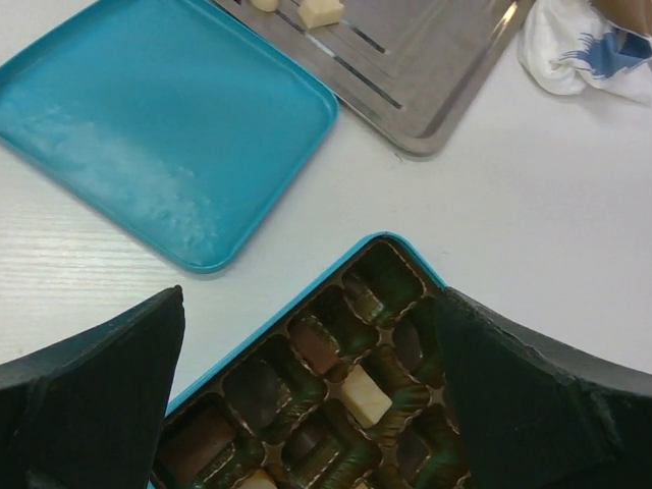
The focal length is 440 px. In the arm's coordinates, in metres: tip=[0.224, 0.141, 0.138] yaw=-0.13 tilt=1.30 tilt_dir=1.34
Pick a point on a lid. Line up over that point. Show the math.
Lid: at (151, 104)
Going straight down, the gripper lands at: (258, 336)
Error right in the picture ≈ -0.070 m
Error up in the picture ≈ 0.167 m
Picture right, in the arm's axes = (cos(yaw), sin(yaw)) = (cos(-0.13), sin(-0.13)) = (0.992, -0.130)
Picture up, in the arm's axes = (-sin(yaw), cos(yaw)) = (0.130, 0.992)
Move = error right · picture right + error up · picture up = -0.070 · (0.992, -0.130) + 0.167 · (0.130, 0.992) = (-0.048, 0.175) m
Goal = tip + move = (0.224, 0.141) + (-0.048, 0.175) = (0.176, 0.316) m
Length of the move = √((-0.048)² + 0.175²) = 0.181 m
Lined up already (within 0.02 m)? 0.181 ≥ 0.02, so no
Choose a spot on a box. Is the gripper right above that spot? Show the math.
Box: at (348, 357)
Going straight down, the gripper lands at: (258, 336)
Error right in the picture ≈ 0.060 m
Error up in the picture ≈ -0.002 m
Picture right, in the arm's axes = (cos(yaw), sin(yaw)) = (cos(-0.13), sin(-0.13)) = (0.992, -0.130)
Picture up, in the arm's axes = (-sin(yaw), cos(yaw)) = (0.130, 0.992)
Move = error right · picture right + error up · picture up = 0.060 · (0.992, -0.130) + (-0.002) · (0.130, 0.992) = (0.059, -0.010) m
Goal = tip + move = (0.224, 0.141) + (0.059, -0.010) = (0.283, 0.131) m
Length of the move = √(0.059² + (-0.010)²) = 0.060 m
Lined up (within 0.02 m)? 0.060 ≥ 0.02, so no
